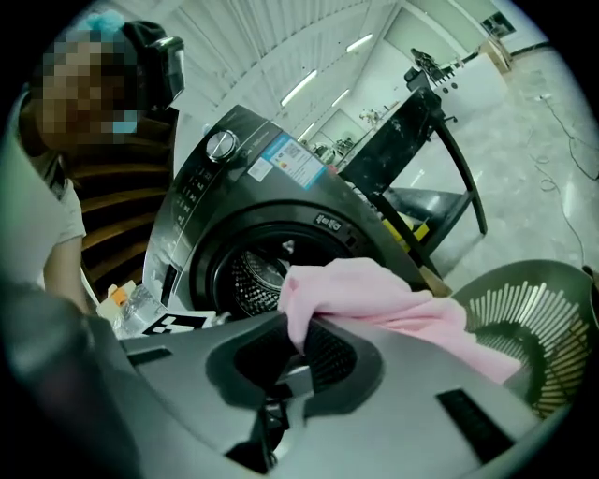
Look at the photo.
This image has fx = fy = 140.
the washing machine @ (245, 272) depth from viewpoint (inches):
29.1
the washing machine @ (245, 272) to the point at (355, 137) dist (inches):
265.2
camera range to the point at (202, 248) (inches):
10.4
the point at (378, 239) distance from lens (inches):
11.7
